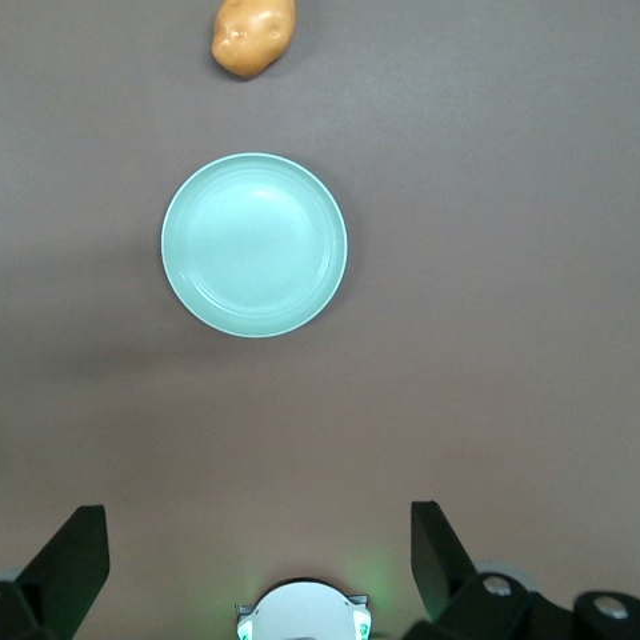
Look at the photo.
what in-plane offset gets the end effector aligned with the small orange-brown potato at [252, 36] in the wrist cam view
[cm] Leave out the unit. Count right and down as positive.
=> (-3.2, -27.0)
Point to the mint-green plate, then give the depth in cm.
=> [254, 246], 56.2 cm
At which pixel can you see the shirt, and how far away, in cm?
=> can't see any shirt
